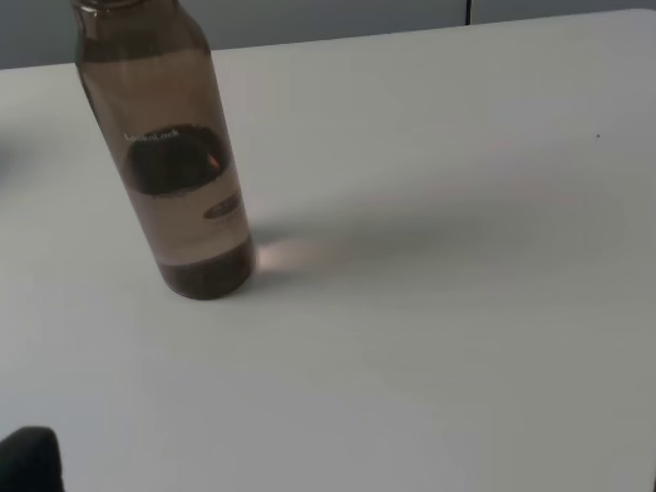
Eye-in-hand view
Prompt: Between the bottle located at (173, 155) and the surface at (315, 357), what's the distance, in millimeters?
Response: 142

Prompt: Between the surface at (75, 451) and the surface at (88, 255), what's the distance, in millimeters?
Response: 146

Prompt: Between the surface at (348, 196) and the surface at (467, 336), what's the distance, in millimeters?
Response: 141

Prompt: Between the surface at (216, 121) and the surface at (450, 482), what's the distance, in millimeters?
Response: 223

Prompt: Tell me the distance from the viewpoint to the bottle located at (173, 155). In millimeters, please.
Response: 395

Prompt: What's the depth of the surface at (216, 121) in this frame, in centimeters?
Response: 40.4

